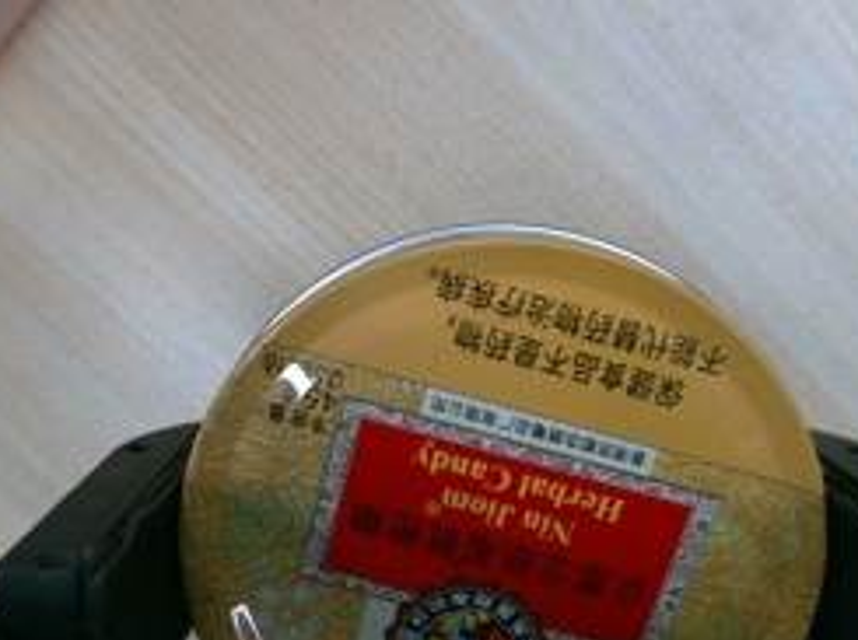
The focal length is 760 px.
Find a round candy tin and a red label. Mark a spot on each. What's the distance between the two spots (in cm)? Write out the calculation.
Round candy tin: at (506, 491), depth ≈ 6.8 cm
Red label: at (457, 512), depth ≈ 6.9 cm
Gap across the image ≈ 0.5 cm
Depth gap = 6.9 − 6.8 = 0.1 cm
Straight-line distance = √(gap across the image² + depth gap²) = √(0.5² + 0.1²) = 0.5 cm
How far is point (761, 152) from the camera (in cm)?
13.3
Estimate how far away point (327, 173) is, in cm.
13.5
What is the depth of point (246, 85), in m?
0.13
